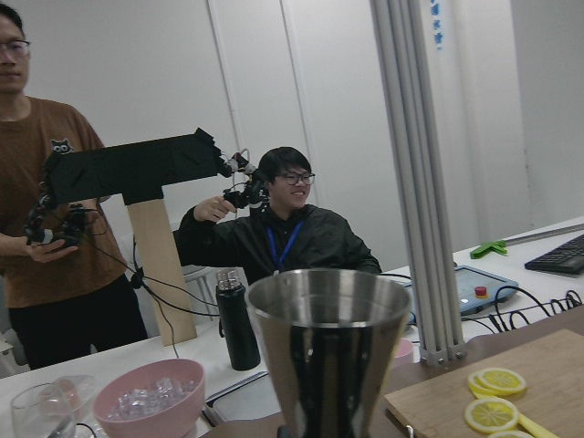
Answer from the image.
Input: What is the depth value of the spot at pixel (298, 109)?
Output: 259 cm
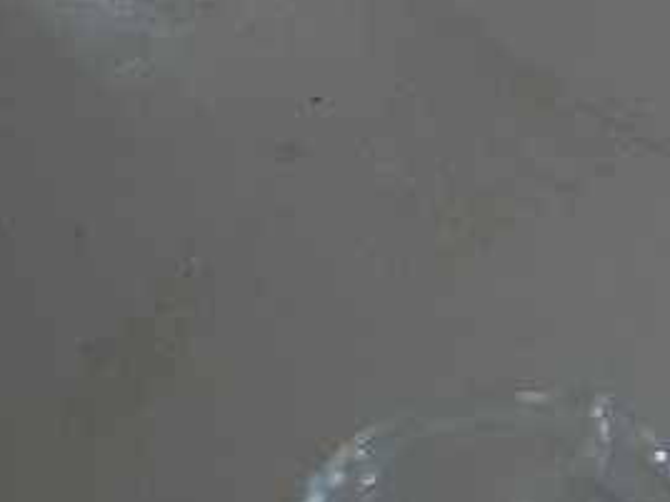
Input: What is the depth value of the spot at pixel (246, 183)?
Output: 32 cm
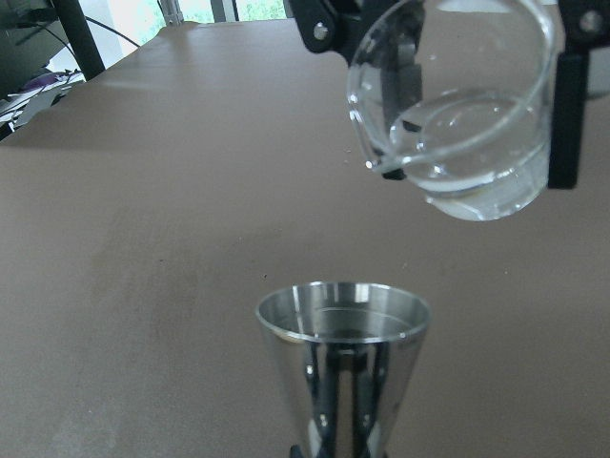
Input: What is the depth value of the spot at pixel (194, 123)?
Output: 58 cm
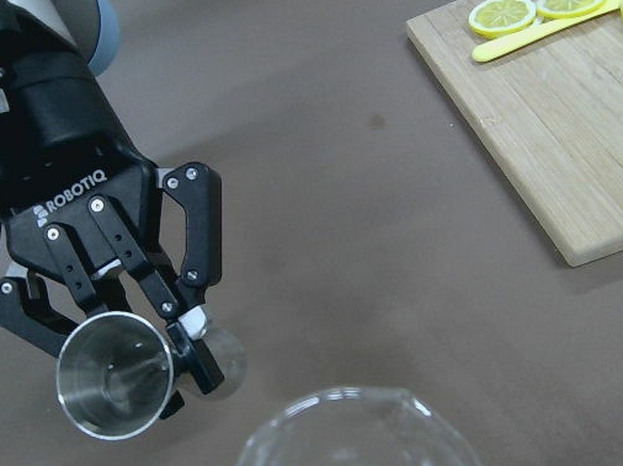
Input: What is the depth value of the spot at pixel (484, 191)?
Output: 44 cm
